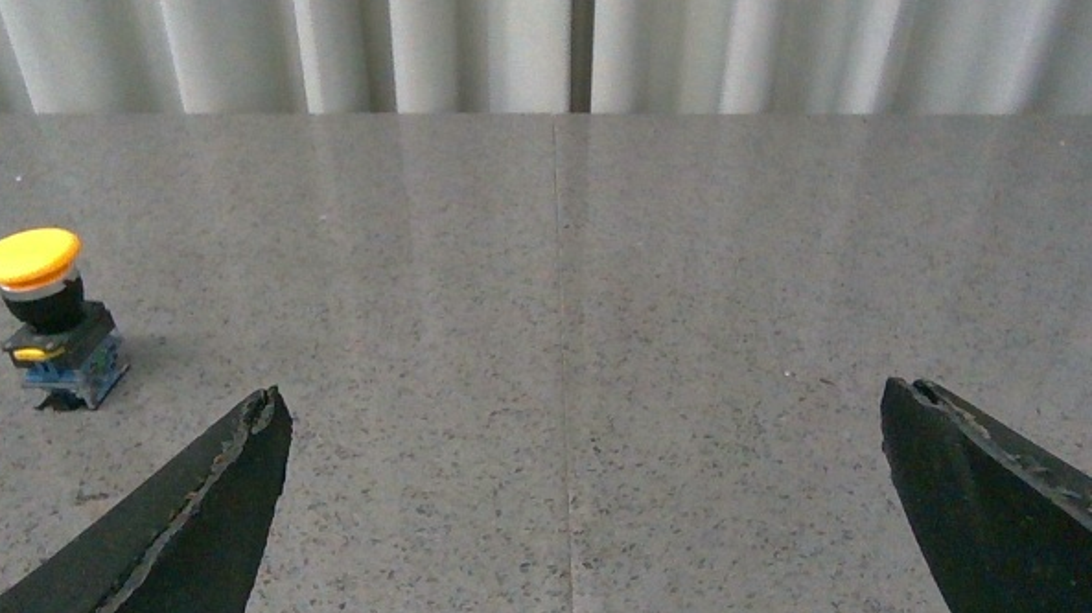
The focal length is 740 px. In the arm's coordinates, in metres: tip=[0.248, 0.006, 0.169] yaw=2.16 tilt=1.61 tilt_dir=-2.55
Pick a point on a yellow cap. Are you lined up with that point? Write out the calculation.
Yellow cap: pixel (26, 260)
Spot straight below the gripper: below the image
Error right in the image ≈ -0.206 m
Error up in the image ≈ 0.182 m
Image right, in the arm's axes = (cos(yaw), sin(yaw)) = (cos(2.16), sin(2.16)) = (-0.556, 0.831)
Image up, in the arm's axes = (-sin(yaw), cos(yaw)) = (-0.831, -0.556)
Move = error right * image right + error up * image up = -0.206 * (-0.556, 0.831) + 0.182 * (-0.831, -0.556) = (-0.037, -0.272) m
Target = tip + move = (0.248, 0.006) + (-0.037, -0.272) = (0.211, -0.266) m
Length of the move = sqrt((-0.037)^2 + (-0.272)^2) = 0.275 m
Lined up (within 0.02 m)? 0.275 >= 0.02, so no
